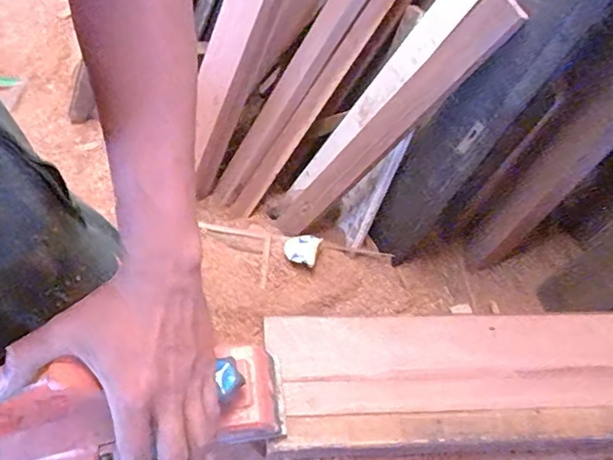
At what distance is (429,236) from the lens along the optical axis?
136.2 cm

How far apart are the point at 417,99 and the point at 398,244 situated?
373mm

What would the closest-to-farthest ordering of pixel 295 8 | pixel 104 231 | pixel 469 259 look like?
pixel 104 231 < pixel 469 259 < pixel 295 8

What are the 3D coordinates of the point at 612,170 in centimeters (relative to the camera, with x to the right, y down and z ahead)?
(66.7, -12.9, 118.5)

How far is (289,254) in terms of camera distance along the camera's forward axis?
1414mm

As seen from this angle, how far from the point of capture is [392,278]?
141.9 centimetres

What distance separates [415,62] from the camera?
1.179 m

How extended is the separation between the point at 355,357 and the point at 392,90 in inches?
32.12

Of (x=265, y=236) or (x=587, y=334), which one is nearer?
(x=587, y=334)

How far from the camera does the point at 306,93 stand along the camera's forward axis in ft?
4.975

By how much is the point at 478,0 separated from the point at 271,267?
0.773 m

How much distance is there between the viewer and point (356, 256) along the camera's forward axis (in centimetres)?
144.8

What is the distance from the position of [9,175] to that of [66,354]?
0.657 feet

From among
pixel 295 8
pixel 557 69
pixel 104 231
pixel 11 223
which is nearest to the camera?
pixel 11 223

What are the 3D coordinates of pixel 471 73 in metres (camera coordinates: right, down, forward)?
(0.336, -0.318, 1.111)

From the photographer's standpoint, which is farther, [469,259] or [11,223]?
[469,259]

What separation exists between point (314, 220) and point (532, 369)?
96.0 cm

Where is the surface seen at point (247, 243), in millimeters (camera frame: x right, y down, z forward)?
(-161, 36, 1469)

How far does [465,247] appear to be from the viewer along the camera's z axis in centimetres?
135.5

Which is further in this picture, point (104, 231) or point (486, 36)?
point (486, 36)

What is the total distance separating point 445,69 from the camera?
45.56 inches

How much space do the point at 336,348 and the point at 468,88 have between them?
76.5cm

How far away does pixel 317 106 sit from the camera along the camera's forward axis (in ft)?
4.853
